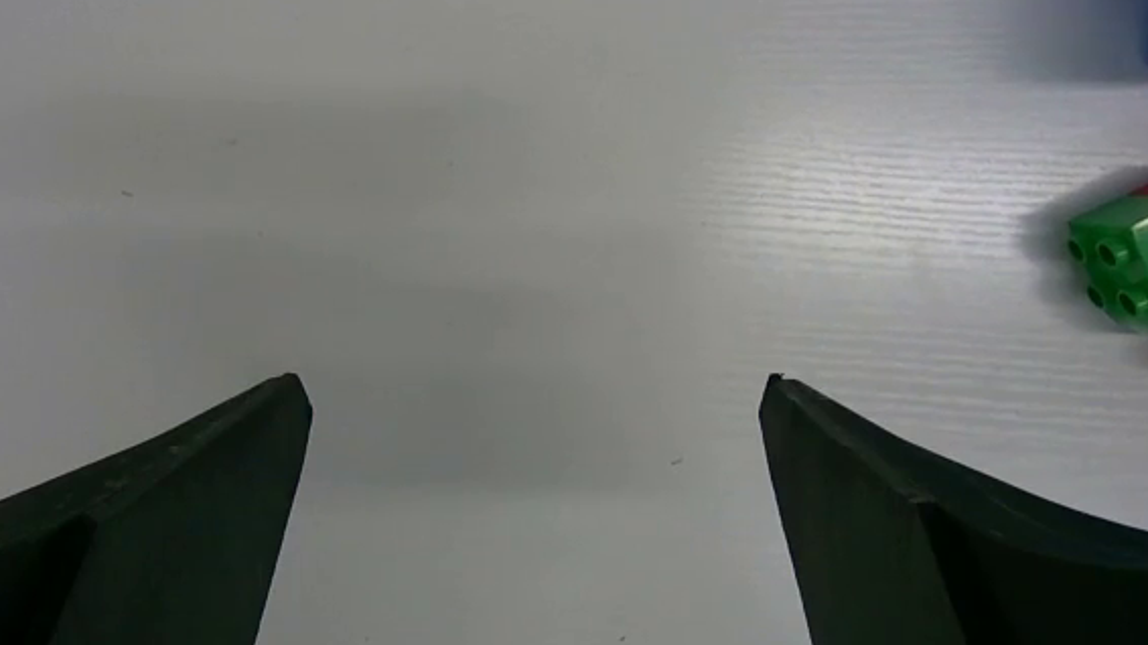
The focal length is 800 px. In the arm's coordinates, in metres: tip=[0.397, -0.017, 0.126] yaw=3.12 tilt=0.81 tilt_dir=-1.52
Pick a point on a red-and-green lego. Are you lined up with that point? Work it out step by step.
Red-and-green lego: at (1138, 246)
Going straight down, the gripper lands at: (572, 325)
Error right in the image ≈ 0.162 m
Error up in the image ≈ 0.026 m
Image right, in the arm's axes = (cos(yaw), sin(yaw)) = (cos(3.12), sin(3.12)) = (-1.000, 0.022)
Image up, in the arm's axes = (-sin(yaw), cos(yaw)) = (-0.022, -1.000)
Move = error right × image right + error up × image up = 0.162 × (-1.000, 0.022) + 0.026 × (-0.022, -1.000) = (-0.163, -0.022) m
Target = tip + move = (0.397, -0.017) + (-0.163, -0.022) = (0.234, -0.039) m
Length of the move = √((-0.163)² + (-0.022)²) = 0.164 m
Lined up (within 0.02 m)? 0.164 ≥ 0.02, so no
